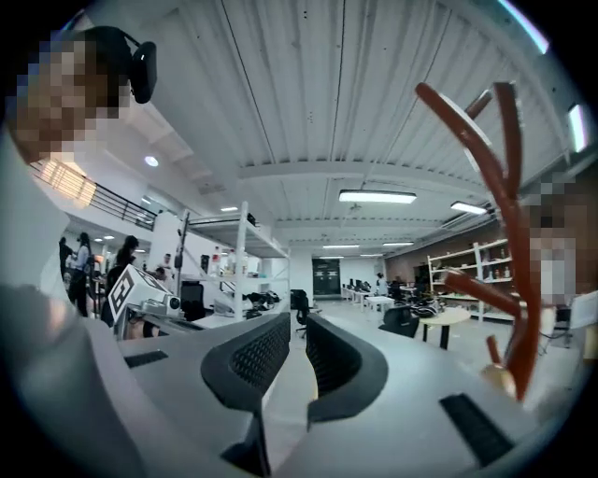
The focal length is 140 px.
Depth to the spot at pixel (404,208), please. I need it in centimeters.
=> The camera is 286.1 centimeters from the spot at pixel (404,208).
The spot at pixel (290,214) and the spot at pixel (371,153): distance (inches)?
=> About 84.9 inches.
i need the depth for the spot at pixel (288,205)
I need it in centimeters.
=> About 291.5 centimeters.
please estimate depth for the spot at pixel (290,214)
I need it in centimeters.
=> It's roughly 329.4 centimeters from the lens.
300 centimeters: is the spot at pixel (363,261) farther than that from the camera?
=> yes
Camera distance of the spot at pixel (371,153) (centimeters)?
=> It's about 151.1 centimeters away.
